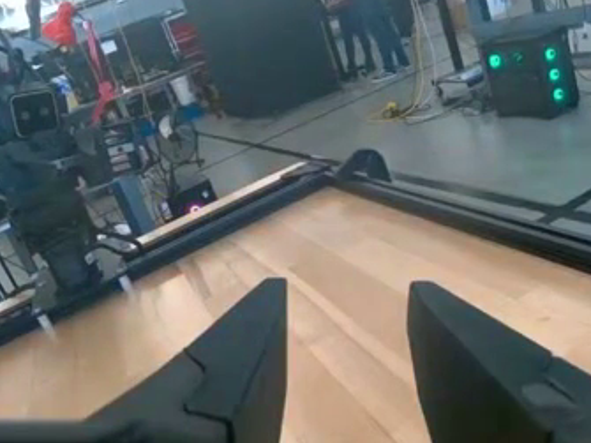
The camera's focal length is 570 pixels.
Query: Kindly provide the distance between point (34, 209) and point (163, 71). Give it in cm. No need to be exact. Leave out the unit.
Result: 463
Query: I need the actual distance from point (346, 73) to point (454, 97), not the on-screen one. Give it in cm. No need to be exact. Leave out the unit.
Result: 140
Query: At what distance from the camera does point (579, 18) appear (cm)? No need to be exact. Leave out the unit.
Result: 313
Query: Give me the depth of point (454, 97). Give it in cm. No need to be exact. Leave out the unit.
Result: 424
